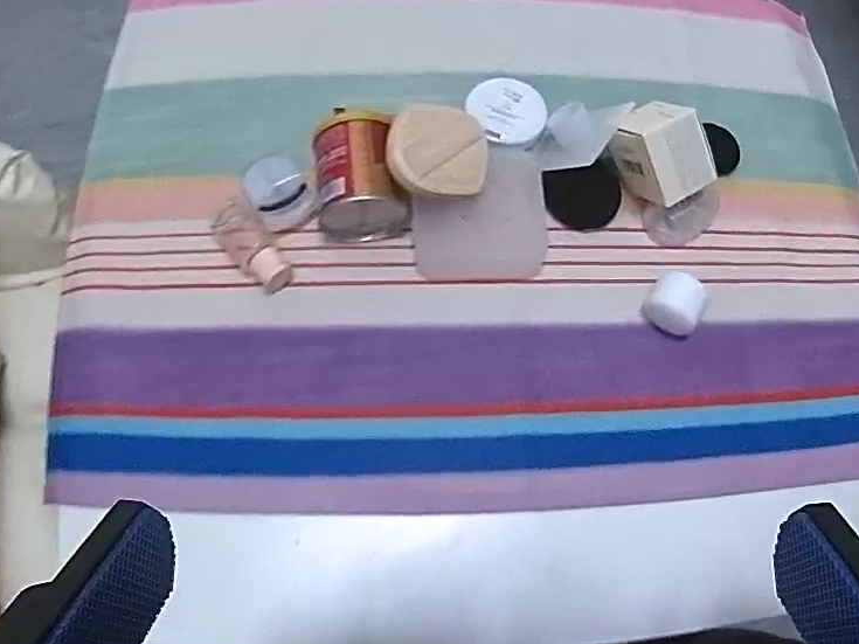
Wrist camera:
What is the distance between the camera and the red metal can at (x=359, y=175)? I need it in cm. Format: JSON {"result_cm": 43}
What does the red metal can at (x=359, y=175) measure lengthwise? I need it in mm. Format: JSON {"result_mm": 85}
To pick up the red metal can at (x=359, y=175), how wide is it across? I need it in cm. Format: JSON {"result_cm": 5}
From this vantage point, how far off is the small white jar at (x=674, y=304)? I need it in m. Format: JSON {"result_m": 0.44}
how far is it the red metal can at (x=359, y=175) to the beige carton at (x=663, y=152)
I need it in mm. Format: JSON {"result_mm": 191}
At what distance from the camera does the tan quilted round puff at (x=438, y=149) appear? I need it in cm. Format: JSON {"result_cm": 44}
